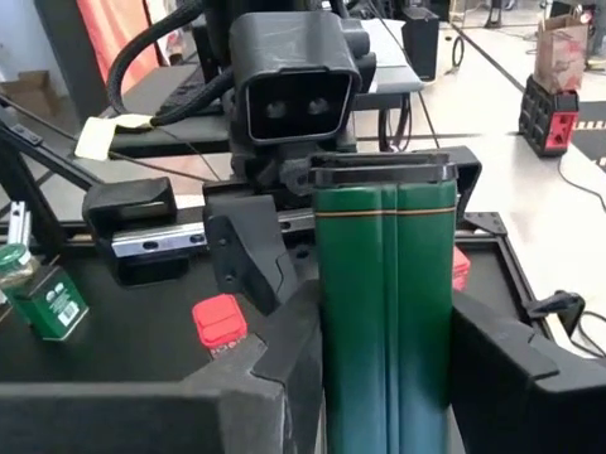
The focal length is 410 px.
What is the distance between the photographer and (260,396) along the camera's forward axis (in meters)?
0.054

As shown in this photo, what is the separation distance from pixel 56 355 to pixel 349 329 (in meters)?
0.589

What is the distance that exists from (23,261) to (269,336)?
592 mm

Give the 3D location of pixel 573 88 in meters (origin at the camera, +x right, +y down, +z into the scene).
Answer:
(1.919, -0.981, 2.705)

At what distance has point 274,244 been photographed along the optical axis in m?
0.172

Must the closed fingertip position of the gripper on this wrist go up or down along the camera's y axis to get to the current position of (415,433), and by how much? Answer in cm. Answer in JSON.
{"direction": "down", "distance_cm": 2.6}

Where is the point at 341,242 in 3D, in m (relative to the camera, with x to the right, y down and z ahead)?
(0.008, 0.003, 0.083)

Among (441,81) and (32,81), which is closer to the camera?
(32,81)

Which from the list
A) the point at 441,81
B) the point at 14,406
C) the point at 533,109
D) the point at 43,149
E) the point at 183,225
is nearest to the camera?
the point at 14,406

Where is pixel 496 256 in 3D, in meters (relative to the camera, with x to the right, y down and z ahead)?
(0.304, 0.047, 0.612)

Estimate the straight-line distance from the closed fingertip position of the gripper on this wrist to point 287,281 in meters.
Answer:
0.066

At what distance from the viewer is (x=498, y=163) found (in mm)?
2723

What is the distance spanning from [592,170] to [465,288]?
2674mm

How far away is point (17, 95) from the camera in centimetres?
320.3

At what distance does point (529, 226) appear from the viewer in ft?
6.969

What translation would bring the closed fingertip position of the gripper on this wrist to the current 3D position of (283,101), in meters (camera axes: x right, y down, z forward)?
(-0.028, -0.070, 0.061)

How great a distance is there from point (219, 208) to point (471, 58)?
5.182m

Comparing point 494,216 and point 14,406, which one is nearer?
point 14,406

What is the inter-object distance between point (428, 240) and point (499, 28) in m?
5.959

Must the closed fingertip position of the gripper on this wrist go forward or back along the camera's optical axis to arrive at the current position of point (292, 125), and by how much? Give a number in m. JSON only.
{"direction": "forward", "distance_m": 0.074}

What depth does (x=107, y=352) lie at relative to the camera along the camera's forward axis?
1.799ft

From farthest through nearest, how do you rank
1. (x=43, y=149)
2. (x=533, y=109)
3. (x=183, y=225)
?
(x=533, y=109)
(x=43, y=149)
(x=183, y=225)

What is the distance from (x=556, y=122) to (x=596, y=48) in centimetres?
198.0

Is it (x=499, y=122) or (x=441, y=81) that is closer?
(x=499, y=122)

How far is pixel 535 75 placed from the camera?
9.488ft

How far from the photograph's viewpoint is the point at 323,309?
3.48 inches

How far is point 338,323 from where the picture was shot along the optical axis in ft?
0.282
